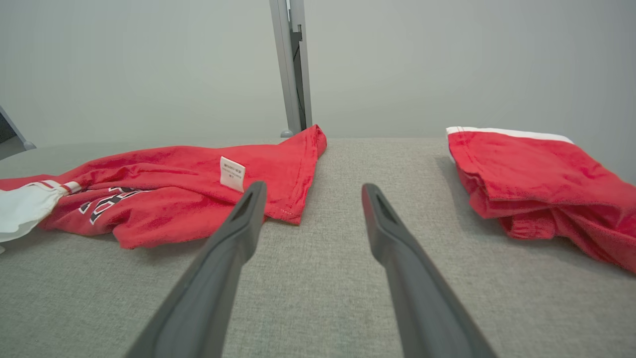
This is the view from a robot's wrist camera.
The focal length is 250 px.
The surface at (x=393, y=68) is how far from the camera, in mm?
The surface at (x=393, y=68) sits 583 mm from the camera.
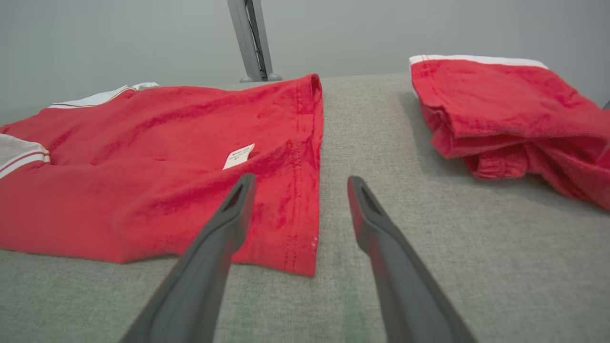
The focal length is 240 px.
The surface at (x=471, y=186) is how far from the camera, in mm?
The surface at (x=471, y=186) sits 168 mm from the camera.
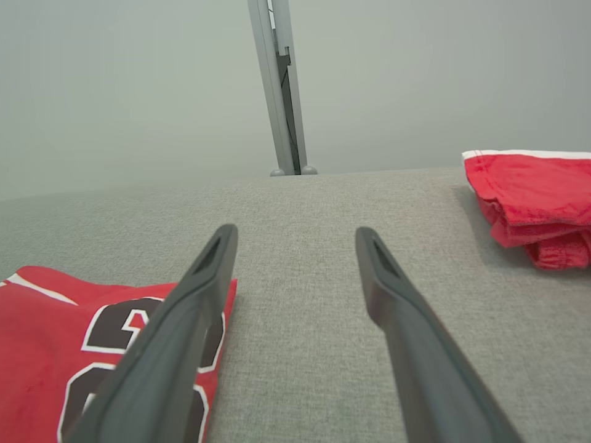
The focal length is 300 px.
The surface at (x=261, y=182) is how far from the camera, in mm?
The surface at (x=261, y=182) sits 425 mm from the camera.
